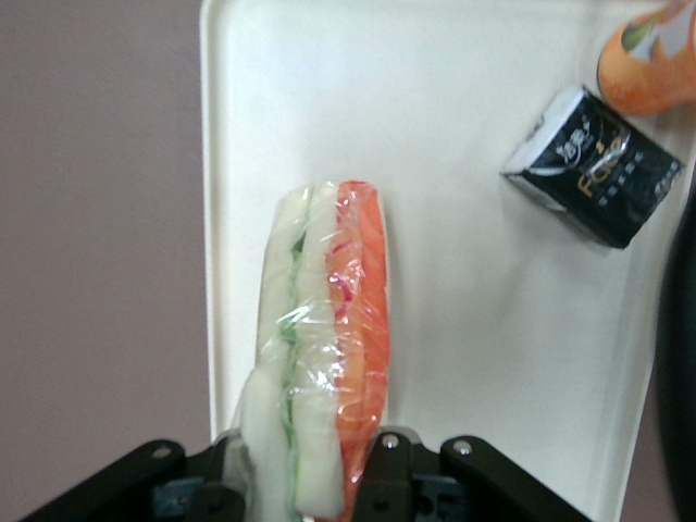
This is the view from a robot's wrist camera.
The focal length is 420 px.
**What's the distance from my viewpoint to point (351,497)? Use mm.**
I'd say 80 millimetres.

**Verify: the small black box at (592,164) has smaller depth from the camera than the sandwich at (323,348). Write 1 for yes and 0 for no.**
0

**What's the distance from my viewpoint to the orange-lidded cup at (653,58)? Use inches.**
Around 7.6 inches.

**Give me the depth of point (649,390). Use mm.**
I'd estimate 259 millimetres.

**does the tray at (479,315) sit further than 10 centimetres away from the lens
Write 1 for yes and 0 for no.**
1

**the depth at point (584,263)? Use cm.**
Somewhere near 24.4 centimetres.

